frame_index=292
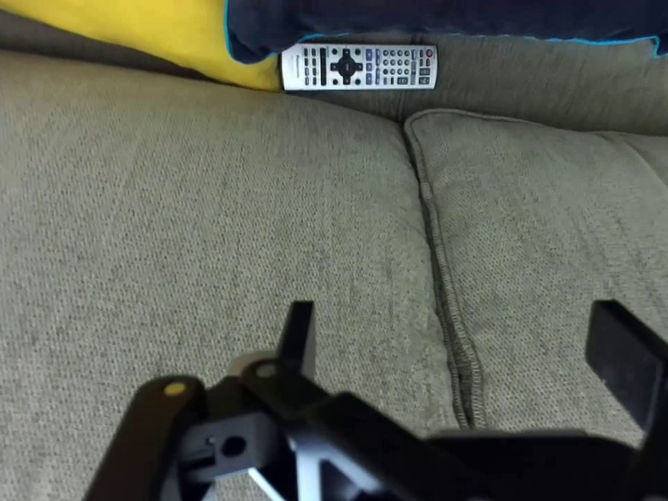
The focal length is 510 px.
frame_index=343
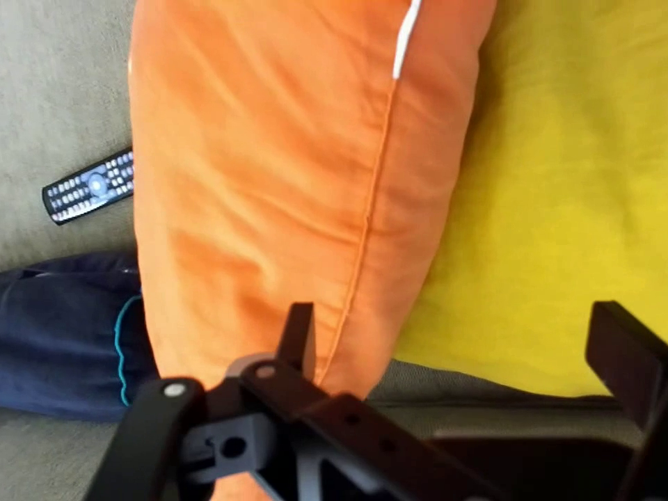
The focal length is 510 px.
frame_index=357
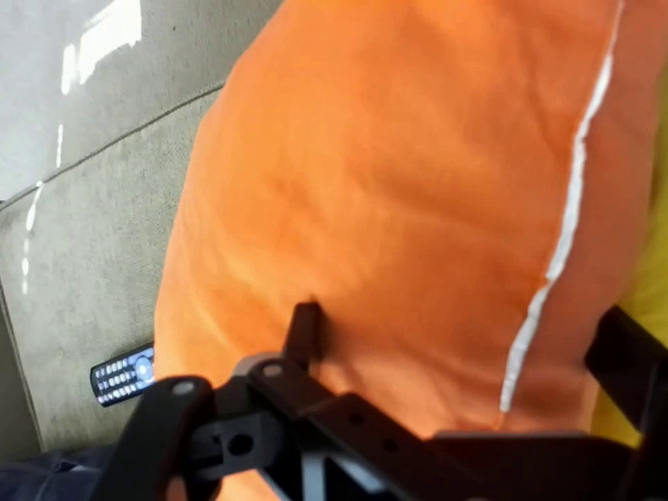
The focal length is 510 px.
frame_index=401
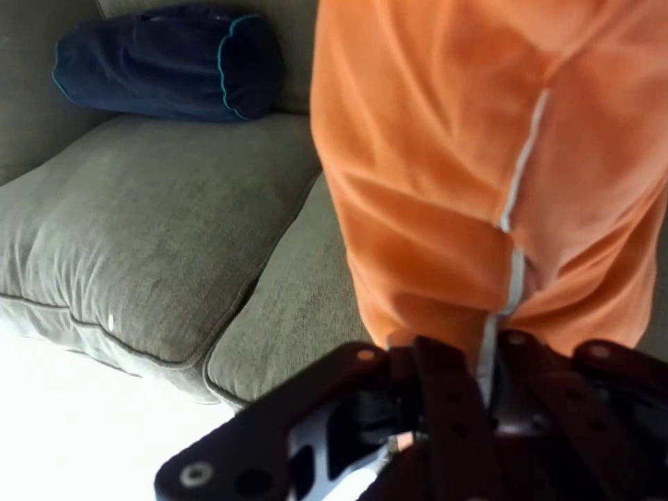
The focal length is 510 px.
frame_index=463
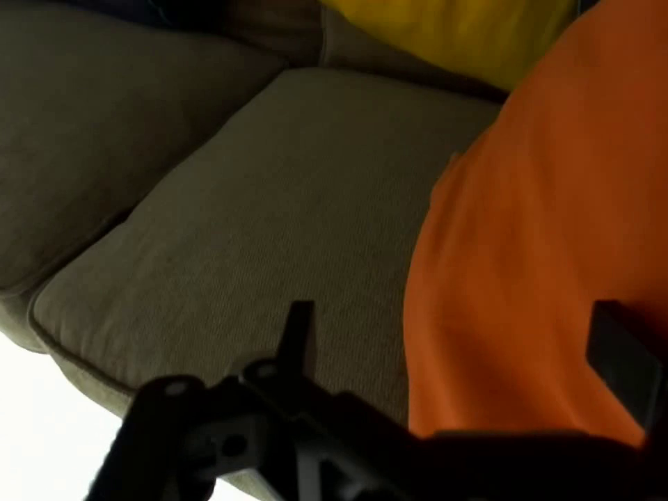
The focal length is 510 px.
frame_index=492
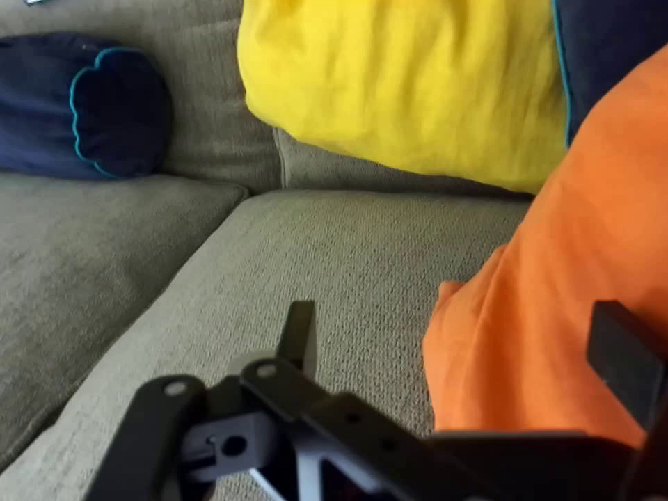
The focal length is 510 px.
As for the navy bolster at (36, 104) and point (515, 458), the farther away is the navy bolster at (36, 104).
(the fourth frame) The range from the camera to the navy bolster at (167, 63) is 81 centimeters.
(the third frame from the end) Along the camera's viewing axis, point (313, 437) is 10 centimeters out.
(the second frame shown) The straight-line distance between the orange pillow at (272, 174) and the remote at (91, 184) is 44 centimeters.
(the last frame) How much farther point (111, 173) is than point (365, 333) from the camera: 28 centimeters.
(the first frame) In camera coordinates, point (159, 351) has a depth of 34 centimeters.
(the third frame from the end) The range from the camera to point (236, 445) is 9 centimeters.
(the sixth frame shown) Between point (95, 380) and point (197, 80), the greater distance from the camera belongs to point (197, 80).
